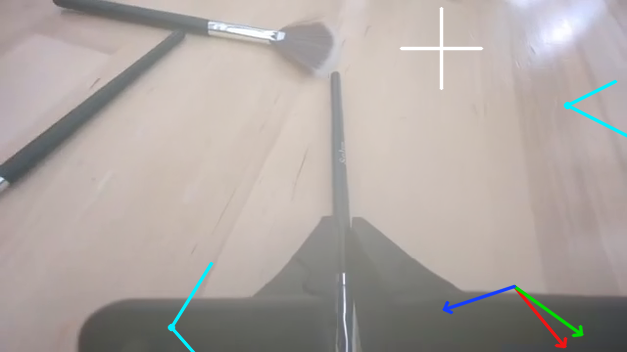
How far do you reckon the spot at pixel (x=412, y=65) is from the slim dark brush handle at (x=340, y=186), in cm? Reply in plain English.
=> ~9.2 centimetres
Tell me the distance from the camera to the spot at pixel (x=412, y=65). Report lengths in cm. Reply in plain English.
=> Estimated at 16.4 centimetres.
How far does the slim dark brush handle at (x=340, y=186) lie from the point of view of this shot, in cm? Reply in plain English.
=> About 11.1 centimetres from the camera.
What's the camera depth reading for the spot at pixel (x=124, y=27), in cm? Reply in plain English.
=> Depth: 15.4 centimetres.
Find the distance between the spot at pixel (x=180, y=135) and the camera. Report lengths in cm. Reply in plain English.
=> The camera is 11.8 centimetres from the spot at pixel (x=180, y=135).
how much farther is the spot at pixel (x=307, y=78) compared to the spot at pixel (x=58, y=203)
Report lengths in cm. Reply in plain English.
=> By about 4.4 centimetres.
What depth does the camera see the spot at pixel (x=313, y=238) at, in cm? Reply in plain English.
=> It's 8.7 centimetres away.
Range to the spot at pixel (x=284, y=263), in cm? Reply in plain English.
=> Looks like 9.7 centimetres.
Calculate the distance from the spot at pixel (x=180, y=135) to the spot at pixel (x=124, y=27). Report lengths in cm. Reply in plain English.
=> Roughly 8.0 centimetres in a straight line.
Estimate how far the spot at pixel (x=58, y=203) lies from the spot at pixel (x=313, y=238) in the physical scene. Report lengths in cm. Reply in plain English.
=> Roughly 8.3 centimetres in a straight line.
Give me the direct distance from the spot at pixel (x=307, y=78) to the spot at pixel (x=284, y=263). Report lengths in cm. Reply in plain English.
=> Around 8.6 centimetres, point to point.
